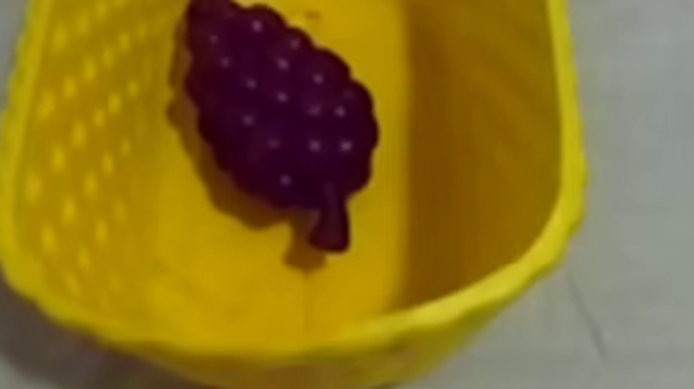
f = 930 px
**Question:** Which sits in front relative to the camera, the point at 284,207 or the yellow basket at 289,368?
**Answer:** The yellow basket at 289,368

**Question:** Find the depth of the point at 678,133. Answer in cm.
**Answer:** Roughly 41.4 cm

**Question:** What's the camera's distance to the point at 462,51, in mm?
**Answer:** Roughly 409 mm

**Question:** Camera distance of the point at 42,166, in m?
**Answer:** Roughly 0.314 m

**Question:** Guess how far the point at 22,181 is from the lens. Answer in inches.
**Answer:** Roughly 11.6 in

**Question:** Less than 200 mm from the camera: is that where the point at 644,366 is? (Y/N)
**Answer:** N

